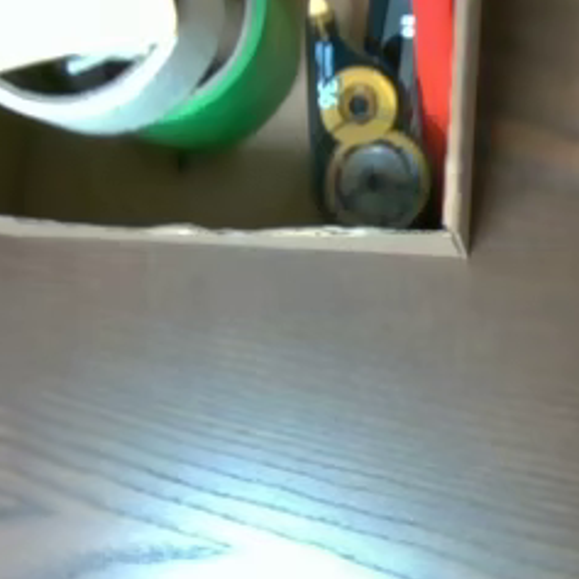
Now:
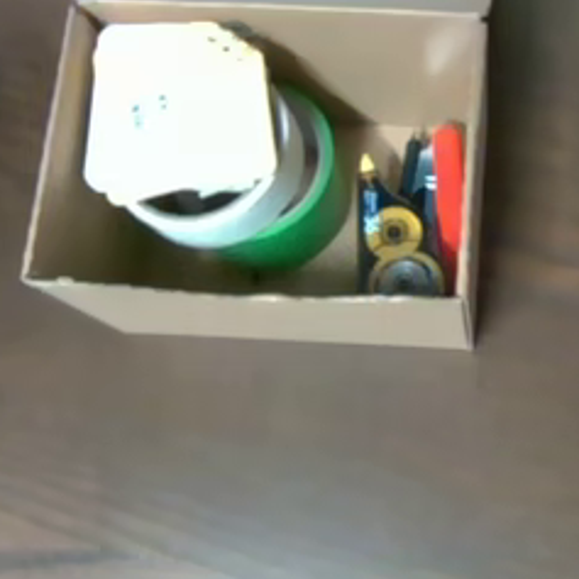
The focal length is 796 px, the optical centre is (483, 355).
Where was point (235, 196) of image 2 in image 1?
[125, 66]
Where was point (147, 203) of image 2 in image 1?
[3, 79]
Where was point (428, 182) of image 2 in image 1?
[404, 26]
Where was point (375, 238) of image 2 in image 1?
[332, 113]
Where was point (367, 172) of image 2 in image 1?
[318, 15]
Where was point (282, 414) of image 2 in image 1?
[227, 339]
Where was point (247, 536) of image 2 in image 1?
[196, 488]
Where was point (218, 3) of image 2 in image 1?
out of view
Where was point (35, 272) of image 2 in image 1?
out of view
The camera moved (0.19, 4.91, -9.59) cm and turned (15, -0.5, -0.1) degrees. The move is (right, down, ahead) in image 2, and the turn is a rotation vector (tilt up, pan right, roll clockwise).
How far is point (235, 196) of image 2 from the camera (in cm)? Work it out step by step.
Match in image 1: (125, 66)
Lens distortion: small
Without the rotation = (125, 66) rotated by (-15, 0.5, 0.1) degrees = (154, 286)
Disparity in y = 286 − 196 = 90 px
Pixels from centre = 286 − 355 = -69 px
Depth = (focal length × move down − pixels from centre × move ahead) ÷ disparity = (796 × 4.91 − (-69) × (-9.59)) ÷ 90 = (3908.36 − 661.71) ÷ 90 = 3246.65 ÷ 90 = 36.1 cm
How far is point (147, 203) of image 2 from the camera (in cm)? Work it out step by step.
Match in image 1: (3, 79)
Lens distortion: too large to triangulate
Depth by eye ≈ 36.7 cm
